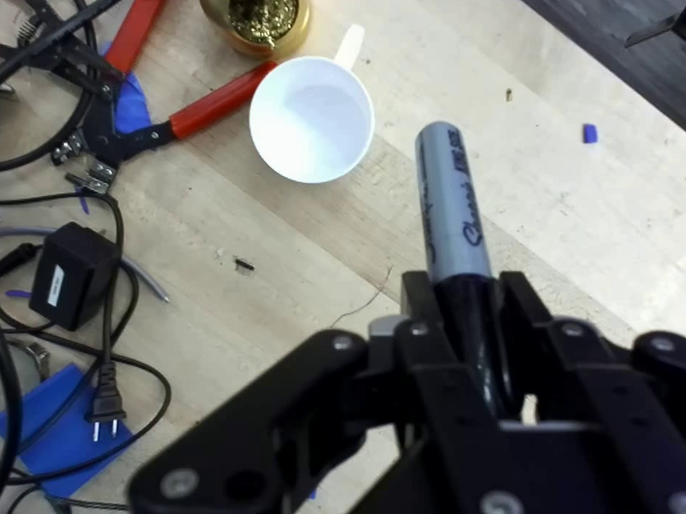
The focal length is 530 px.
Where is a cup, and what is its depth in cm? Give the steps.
Pixel: (311, 121)
Opposite edges: (304, 56), (319, 183)
Span in pixels = √((319 − 304)² + (183 − 56)²) = 128 px
Real span ≈ 7.2 cm
Distance = focal length × real span ÷ span in pixels = 530 × 7.2 ÷ 128 = 29.8 cm
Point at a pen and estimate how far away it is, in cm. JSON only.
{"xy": [452, 201], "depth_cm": 18.4}
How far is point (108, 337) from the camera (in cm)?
40.6
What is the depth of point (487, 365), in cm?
14.0
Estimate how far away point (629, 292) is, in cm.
40.6
